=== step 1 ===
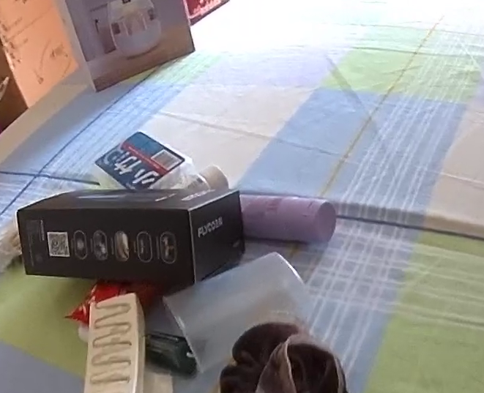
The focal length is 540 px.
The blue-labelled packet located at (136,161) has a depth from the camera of 430 mm.
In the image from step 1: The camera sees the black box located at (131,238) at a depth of 306 mm.
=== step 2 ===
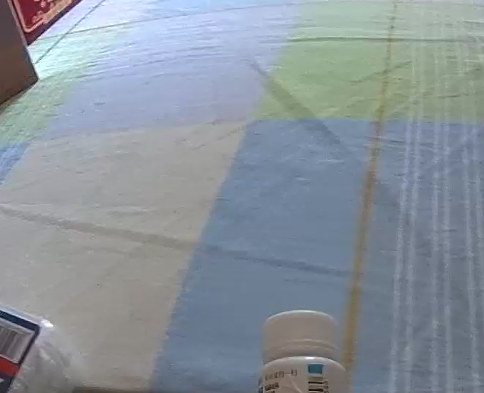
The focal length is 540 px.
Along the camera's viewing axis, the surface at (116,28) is 453 mm out.
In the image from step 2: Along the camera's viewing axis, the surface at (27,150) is 331 mm out.
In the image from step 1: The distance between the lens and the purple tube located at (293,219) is 347 mm.
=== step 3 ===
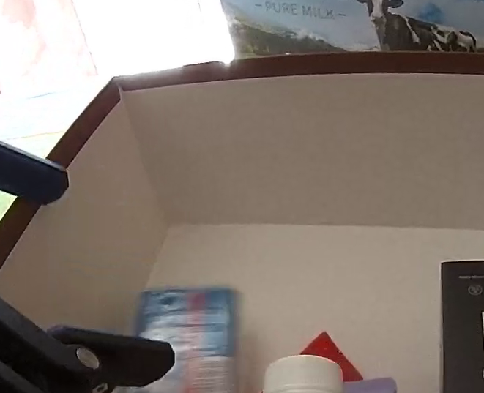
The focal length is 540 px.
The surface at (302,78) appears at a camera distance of 273 mm.
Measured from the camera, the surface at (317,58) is 270 mm away.
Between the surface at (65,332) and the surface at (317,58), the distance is 188 mm.
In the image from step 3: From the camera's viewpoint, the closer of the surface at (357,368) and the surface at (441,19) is the surface at (357,368).
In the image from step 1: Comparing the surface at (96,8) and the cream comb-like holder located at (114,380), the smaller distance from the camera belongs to the cream comb-like holder located at (114,380).
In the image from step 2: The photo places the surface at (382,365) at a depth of 175 mm.
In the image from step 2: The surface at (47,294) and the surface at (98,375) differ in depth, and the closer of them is the surface at (98,375).
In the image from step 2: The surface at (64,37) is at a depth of 469 mm.
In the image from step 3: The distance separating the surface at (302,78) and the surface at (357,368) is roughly 147 mm.
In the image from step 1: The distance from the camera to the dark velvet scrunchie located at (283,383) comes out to 222 mm.
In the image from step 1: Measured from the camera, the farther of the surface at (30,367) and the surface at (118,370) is the surface at (30,367).
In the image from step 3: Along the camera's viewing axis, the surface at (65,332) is 137 mm out.
